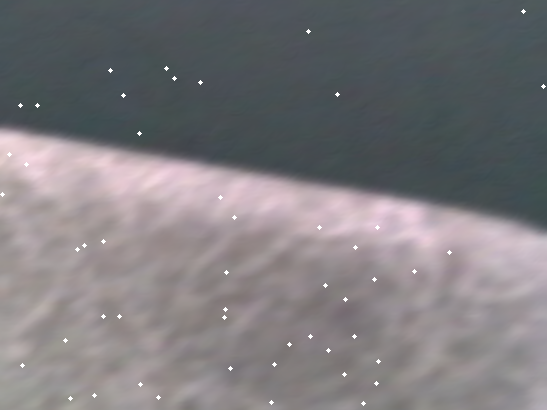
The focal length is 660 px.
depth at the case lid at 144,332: 0.028 m
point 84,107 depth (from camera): 0.112 m
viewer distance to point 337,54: 0.116 m
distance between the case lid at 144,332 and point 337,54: 0.095 m
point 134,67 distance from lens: 0.114 m
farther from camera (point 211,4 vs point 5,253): point 211,4
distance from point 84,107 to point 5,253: 0.089 m
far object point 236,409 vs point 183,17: point 183,17
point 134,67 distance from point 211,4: 0.018 m
